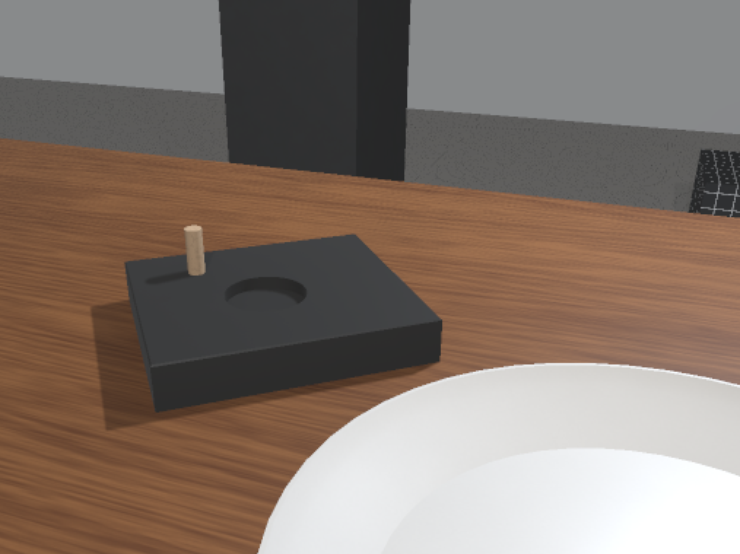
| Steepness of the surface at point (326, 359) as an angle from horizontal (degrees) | 90 degrees |
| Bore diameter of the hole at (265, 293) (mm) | 27 millimetres |
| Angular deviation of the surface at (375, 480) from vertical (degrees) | 58 degrees |
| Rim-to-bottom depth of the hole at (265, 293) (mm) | 4 millimetres |
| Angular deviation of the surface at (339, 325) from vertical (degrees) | 90 degrees |
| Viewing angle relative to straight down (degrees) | 66 degrees |
